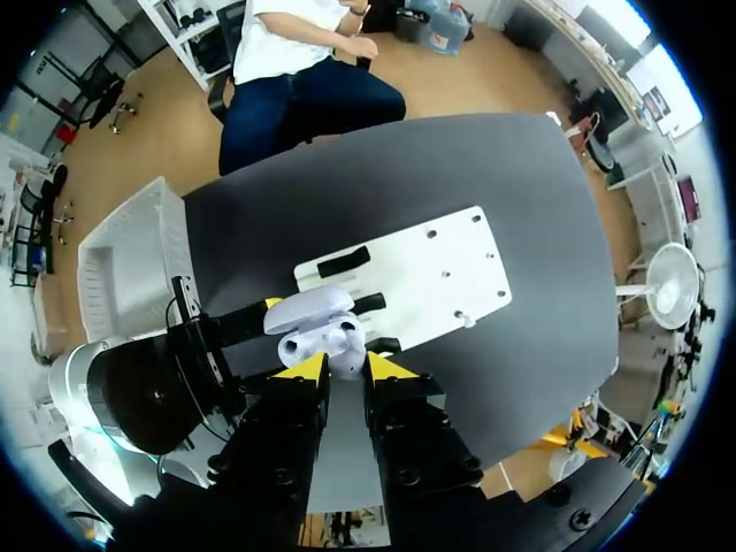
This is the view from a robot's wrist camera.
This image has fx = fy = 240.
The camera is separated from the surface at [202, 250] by 34 centimeters.
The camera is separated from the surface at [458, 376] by 32 centimeters.
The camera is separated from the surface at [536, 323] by 33 centimeters.
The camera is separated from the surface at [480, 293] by 33 centimeters.
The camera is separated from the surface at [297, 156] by 36 centimeters.
